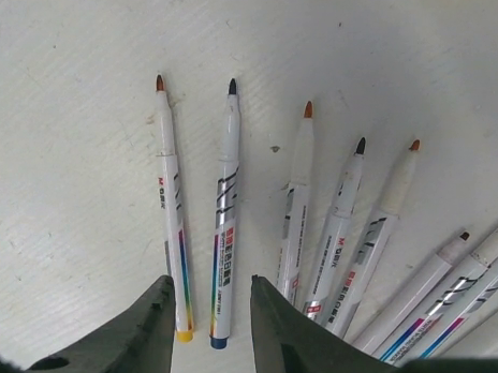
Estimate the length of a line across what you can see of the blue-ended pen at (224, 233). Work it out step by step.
Real size: about 13.5 cm
Edge pixels: (219, 350), (232, 79)
Apparent size = sqrt((232 - 219)^2 + (350 - 79)^2) = 271 px
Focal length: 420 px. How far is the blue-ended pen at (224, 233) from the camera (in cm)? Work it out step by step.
Distance = focal length * real size / apparent size = 420 * 13.5 / 271 = 20.9 cm
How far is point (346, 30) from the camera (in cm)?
17.5
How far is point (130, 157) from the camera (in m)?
0.207
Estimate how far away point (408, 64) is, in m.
0.175
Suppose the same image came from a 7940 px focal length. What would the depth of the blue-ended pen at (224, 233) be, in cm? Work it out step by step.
Distance = focal length * real size / apparent size = 7940 * 13.5 / 271 = 395.5 cm
